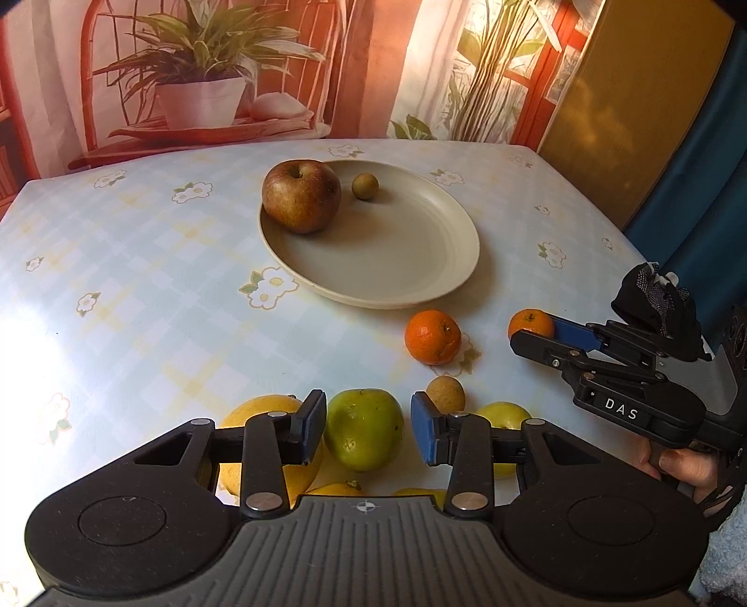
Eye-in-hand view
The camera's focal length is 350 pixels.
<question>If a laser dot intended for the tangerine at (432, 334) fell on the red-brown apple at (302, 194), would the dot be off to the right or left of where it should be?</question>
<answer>left</answer>
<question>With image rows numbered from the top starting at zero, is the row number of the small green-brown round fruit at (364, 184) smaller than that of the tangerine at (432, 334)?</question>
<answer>yes</answer>
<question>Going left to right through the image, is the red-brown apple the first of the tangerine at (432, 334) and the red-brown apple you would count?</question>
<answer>yes</answer>
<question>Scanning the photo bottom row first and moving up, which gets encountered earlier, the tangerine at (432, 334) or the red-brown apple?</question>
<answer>the tangerine</answer>
